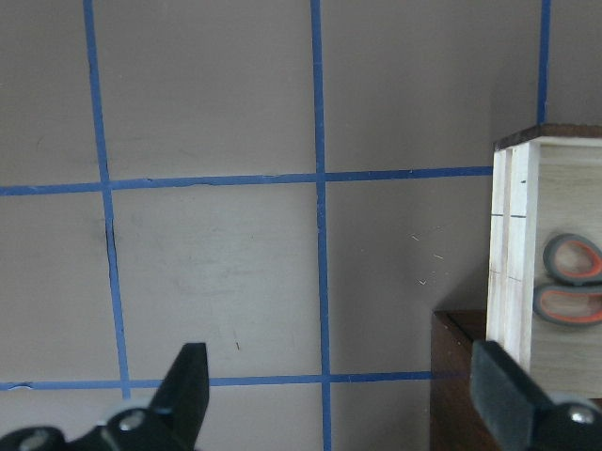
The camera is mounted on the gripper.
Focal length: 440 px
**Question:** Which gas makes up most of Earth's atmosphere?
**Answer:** Nitrogen

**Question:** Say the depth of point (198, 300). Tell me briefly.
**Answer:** 501 mm, roughly.

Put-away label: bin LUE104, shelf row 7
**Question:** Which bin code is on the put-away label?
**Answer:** The bin code is LUE104.

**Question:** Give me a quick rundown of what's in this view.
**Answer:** A grey surface is marked with a grid of blue lines. On the right is a wooden box or drawer, pale inside with dark brown wood, holding something with red and dark loop handles that look like scissors. Two dark gripper fingers show at the bottom edge.

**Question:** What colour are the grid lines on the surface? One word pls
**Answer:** Blue

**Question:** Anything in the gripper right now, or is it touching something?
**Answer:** The gripper isn't visibly holding anything.

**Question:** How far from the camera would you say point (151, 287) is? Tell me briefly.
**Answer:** 501 mm or so.

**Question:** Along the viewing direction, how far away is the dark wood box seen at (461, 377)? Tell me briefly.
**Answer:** Close to 410 mm.

